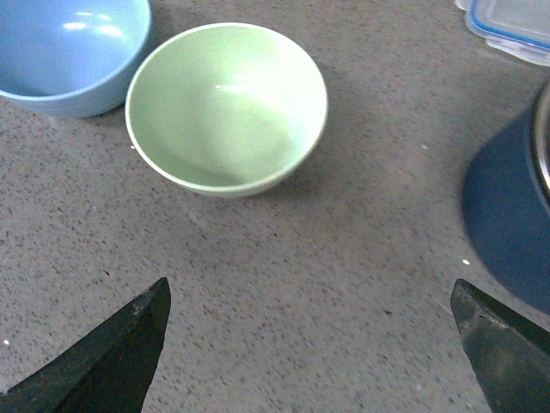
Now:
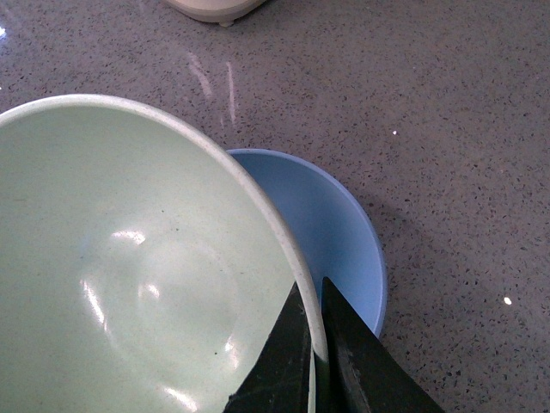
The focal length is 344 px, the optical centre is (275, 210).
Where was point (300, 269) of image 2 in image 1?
moved
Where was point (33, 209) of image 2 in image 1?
out of view
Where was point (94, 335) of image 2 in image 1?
out of view
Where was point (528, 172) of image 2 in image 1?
out of view
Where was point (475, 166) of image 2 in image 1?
out of view
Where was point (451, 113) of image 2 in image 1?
out of view
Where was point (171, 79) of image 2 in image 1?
out of view
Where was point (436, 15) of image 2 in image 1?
out of view
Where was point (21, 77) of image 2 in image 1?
out of view
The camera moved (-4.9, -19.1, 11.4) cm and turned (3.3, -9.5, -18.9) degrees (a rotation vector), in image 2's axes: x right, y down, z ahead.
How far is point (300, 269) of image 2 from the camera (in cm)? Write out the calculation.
Match in image 1: it moved, so can't triangulate
Depth by eye: about 7.8 cm
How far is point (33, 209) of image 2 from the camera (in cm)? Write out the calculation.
Match in image 1: out of view, so can't triangulate
Depth by eye: about 12.6 cm
